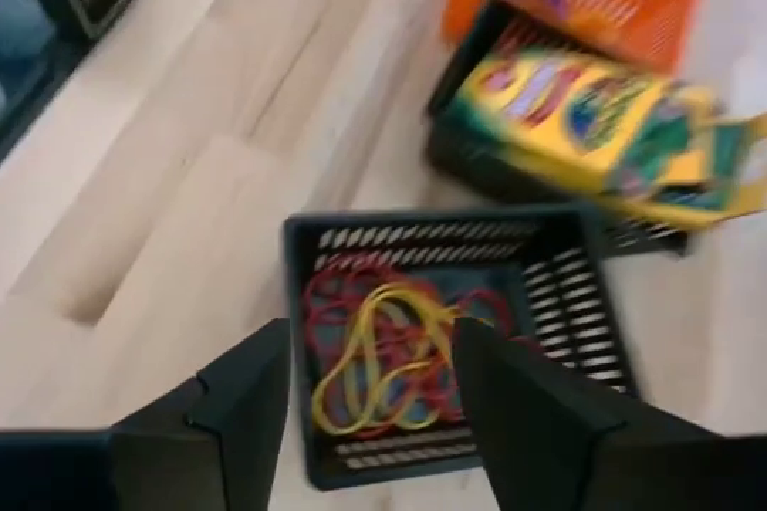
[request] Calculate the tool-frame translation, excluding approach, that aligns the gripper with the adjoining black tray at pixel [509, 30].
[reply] Right by 10.2 cm; up by 8.9 cm.
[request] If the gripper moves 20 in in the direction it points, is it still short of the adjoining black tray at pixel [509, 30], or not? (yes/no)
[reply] No.
